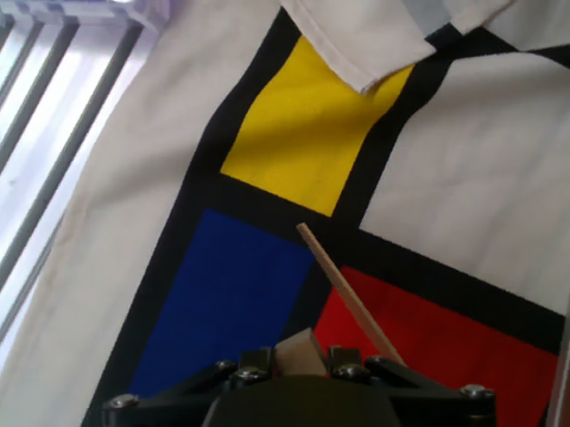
Taking 0.8 m as the threshold, is point (291, 121) beyond it from the camera? True or false?
False.
Taking 0.56 m as the threshold, is point (488, 235) beyond it from the camera? True or false?
False.
Taking 0.19 m as the threshold, is point (40, 132) beyond it from the camera? True or false?
True.
